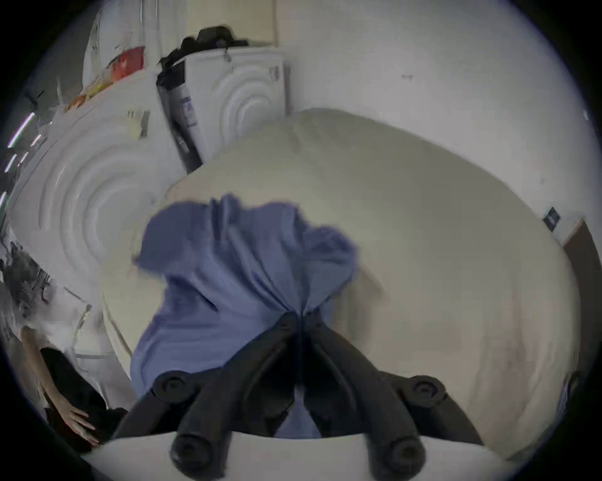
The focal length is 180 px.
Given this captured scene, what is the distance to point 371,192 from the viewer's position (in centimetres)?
32.2

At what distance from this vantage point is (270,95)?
645 mm

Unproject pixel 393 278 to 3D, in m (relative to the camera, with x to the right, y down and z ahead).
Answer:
(0.125, 0.051, 0.218)

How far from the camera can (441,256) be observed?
0.234m

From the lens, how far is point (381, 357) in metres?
0.162

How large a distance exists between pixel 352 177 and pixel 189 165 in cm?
55.0

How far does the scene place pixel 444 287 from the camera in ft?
0.669

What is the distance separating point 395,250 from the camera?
243 millimetres

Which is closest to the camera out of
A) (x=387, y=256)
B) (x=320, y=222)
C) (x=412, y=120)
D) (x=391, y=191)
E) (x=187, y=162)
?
(x=387, y=256)

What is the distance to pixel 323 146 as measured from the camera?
443 millimetres

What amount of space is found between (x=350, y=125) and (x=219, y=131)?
1.636 ft

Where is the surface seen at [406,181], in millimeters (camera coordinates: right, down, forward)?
(241, -137, 349)

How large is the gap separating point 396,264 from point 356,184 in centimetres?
18.3

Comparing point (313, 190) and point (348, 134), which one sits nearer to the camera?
point (313, 190)

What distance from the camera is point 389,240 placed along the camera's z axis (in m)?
0.254

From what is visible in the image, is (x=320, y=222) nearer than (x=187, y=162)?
Yes

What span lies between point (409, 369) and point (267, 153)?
20.35 inches

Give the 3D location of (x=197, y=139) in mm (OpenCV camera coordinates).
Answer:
(-363, -356, 485)

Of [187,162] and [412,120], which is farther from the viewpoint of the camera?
[412,120]

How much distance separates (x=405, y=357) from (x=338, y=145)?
0.502m

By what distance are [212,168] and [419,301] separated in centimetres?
51.2

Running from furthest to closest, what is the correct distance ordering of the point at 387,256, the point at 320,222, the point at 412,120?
the point at 412,120
the point at 320,222
the point at 387,256

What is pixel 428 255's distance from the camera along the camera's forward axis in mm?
237
